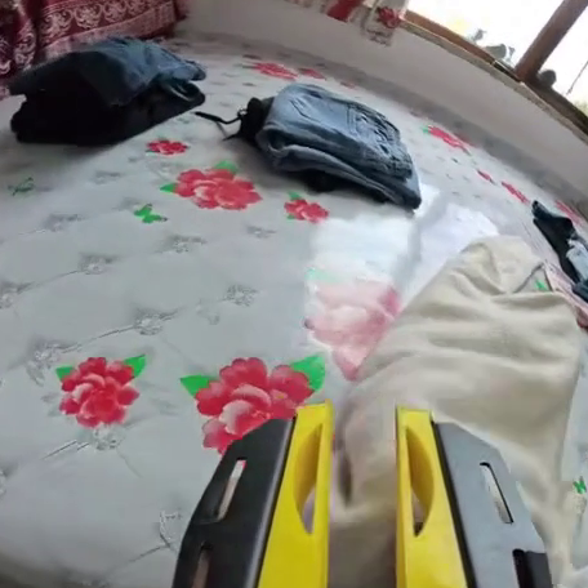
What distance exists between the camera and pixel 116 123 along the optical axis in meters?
0.673

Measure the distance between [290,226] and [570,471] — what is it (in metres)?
0.603

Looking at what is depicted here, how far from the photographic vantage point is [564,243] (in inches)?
41.10

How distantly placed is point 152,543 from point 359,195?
0.719 metres

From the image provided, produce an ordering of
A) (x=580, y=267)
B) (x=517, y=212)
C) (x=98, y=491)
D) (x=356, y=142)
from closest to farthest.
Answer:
(x=98, y=491) → (x=356, y=142) → (x=580, y=267) → (x=517, y=212)

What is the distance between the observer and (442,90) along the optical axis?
1.707 metres

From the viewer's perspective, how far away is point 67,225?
0.506m

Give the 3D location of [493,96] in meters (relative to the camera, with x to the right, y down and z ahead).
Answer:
(0.955, -1.128, 1.655)

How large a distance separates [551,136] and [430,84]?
0.746 meters

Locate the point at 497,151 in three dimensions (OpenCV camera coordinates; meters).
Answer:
(1.064, -0.872, 1.812)

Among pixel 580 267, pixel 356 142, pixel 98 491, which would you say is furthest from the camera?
pixel 580 267

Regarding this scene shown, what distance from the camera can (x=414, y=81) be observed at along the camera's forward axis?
170.9cm

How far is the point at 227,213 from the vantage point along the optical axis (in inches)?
23.72

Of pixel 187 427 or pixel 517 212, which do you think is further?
pixel 517 212

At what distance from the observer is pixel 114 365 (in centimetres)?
36.3

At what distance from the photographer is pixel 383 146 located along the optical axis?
31.07 inches

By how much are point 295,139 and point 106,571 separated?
729 mm

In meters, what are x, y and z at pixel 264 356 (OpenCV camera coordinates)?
(-0.034, 0.069, 0.413)

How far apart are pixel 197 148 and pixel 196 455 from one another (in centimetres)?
64.2

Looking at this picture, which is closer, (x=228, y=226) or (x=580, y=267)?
(x=228, y=226)

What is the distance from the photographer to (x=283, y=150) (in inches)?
27.25

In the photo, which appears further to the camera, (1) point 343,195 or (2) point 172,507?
(1) point 343,195

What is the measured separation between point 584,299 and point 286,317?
89.7 centimetres
